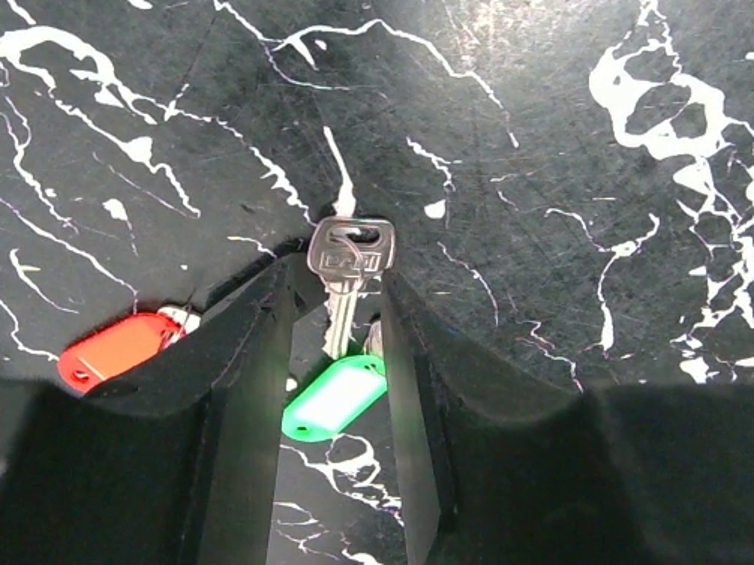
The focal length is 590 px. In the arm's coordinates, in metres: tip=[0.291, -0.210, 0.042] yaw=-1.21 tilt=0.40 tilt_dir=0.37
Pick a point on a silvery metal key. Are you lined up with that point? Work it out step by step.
Silvery metal key: pixel (351, 249)
Going straight down, the gripper lands at: (336, 245)
Gap right in the image: about 0.004 m
Gap up in the image: about 0.000 m
Image right, in the arm's axes = (cos(yaw), sin(yaw)) = (cos(-1.21), sin(-1.21)) = (0.353, -0.936)
Image up, in the arm's axes = (-sin(yaw), cos(yaw)) = (0.936, 0.353)
Move = gap right * image right + gap up * image up = 0.004 * (0.353, -0.936) + 0.000 * (0.936, 0.353) = (0.001, -0.004) m
New position = tip + move = (0.291, -0.210) + (0.001, -0.004) = (0.292, -0.214) m
Length of the move = sqrt(0.001^2 + (-0.004)^2) = 0.004 m
Lined up (within 0.02 m)? 0.004 < 0.02, so yes
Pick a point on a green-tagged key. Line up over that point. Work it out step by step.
Green-tagged key: pixel (351, 384)
Going straight down, the gripper lands at: (336, 245)
Gap right in the image: about 0.005 m
Gap up in the image: about -0.055 m
Image right, in the arm's axes = (cos(yaw), sin(yaw)) = (cos(-1.21), sin(-1.21)) = (0.353, -0.936)
Image up, in the arm's axes = (-sin(yaw), cos(yaw)) = (0.936, 0.353)
Move = gap right * image right + gap up * image up = 0.005 * (0.353, -0.936) + (-0.055) * (0.936, 0.353) = (-0.050, -0.024) m
New position = tip + move = (0.291, -0.210) + (-0.050, -0.024) = (0.241, -0.234) m
Length of the move = sqrt((-0.050)^2 + (-0.024)^2) = 0.055 m
Already lined up (within 0.02 m)? 0.055 >= 0.02, so no
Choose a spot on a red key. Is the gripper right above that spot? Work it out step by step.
Red key: pixel (135, 339)
Going straight down, the gripper lands at: (336, 245)
Gap right in the image: about -0.064 m
Gap up in the image: about -0.036 m
Image right, in the arm's axes = (cos(yaw), sin(yaw)) = (cos(-1.21), sin(-1.21)) = (0.353, -0.936)
Image up, in the arm's axes = (-sin(yaw), cos(yaw)) = (0.936, 0.353)
Move = gap right * image right + gap up * image up = -0.064 * (0.353, -0.936) + (-0.036) * (0.936, 0.353) = (-0.056, 0.047) m
New position = tip + move = (0.291, -0.210) + (-0.056, 0.047) = (0.235, -0.163) m
Length of the move = sqrt((-0.056)^2 + 0.047^2) = 0.073 m
Lined up (within 0.02 m)? 0.073 >= 0.02, so no
